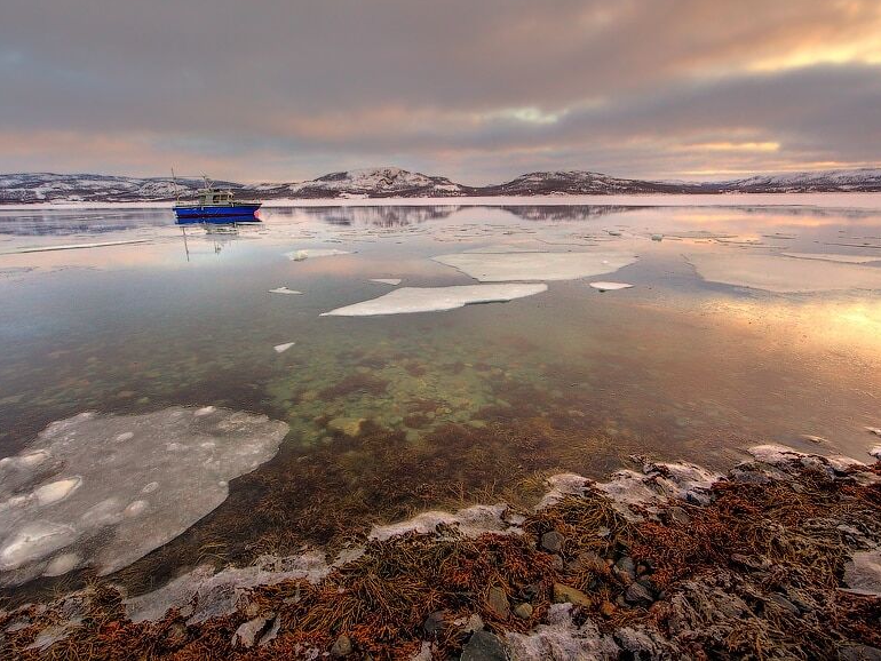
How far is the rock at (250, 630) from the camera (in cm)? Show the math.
Edge pixels: (232, 644), (269, 618)
Real size ≈ 26.9 cm
Size in the image = √((269 − 232)² + (644 − 618)²) = 45 px
Focal length ≈ 400 px
Distance = focal length × real size ÷ size in the image = 400 × 26.9 ÷ 45 = 239.1 cm
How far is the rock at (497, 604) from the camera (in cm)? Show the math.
Edge pixels: (493, 586), (503, 618)
Real size ≈ 21.4 cm
Size in the image = √((503 − 493)² + (618 − 586)²) = 34 px
Distance = focal length × real size ÷ size in the image = 400 × 21.4 ÷ 34 = 251.8 cm
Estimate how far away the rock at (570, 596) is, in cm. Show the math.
Edge pixels: (553, 593), (590, 600)
Real size ≈ 24.3 cm
Size in the image = √((590 − 553)² + (600 − 593)²) = 38 px
Distance = focal length × real size ÷ size in the image = 400 × 24.3 ÷ 38 = 255.8 cm
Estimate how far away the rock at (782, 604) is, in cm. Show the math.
Edge pixels: (768, 595), (801, 614)
Real size ≈ 22.8 cm
Size in the image = √((801 − 768)² + (614 − 595)²) = 38 px
Distance = focal length × real size ÷ size in the image = 400 × 22.8 ÷ 38 = 240.0 cm
